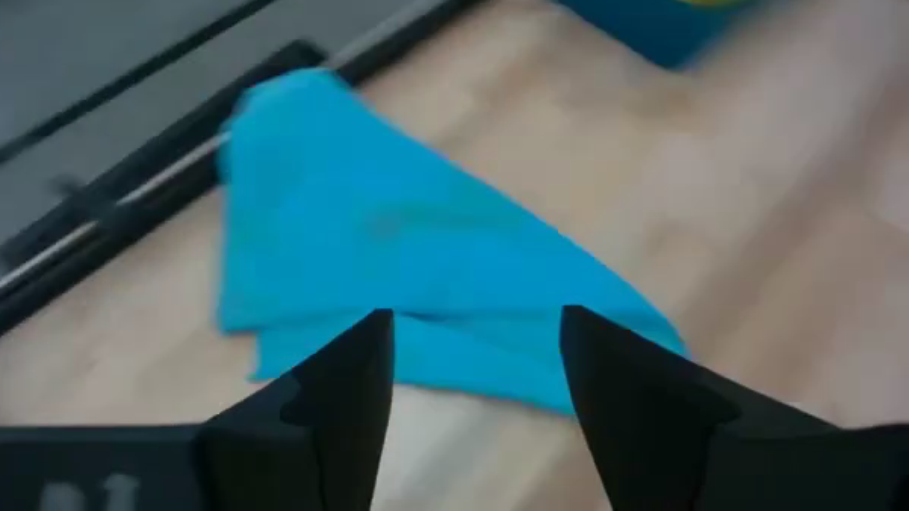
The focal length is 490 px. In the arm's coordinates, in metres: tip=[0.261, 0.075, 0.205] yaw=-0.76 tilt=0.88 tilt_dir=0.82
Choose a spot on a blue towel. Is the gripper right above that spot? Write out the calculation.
Blue towel: at (366, 229)
Spot straight below the gripper: (453, 457)
Error right in the image: about -0.059 m
Error up in the image: about 0.154 m
Image right, in the arm's axes = (cos(yaw), sin(yaw)) = (cos(-0.76), sin(-0.76)) = (0.725, -0.689)
Image up, in the arm's axes = (-sin(yaw), cos(yaw)) = (0.689, 0.725)
Move = error right * image right + error up * image up = -0.059 * (0.725, -0.689) + 0.154 * (0.689, 0.725) = (0.063, 0.152) m
Target = tip + move = (0.261, 0.075) + (0.063, 0.152) = (0.324, 0.227) m
Distance to move = sqrt(0.063^2 + 0.152^2) = 0.165 m
Lined up (within 0.02 m)? 0.165 >= 0.02, so no
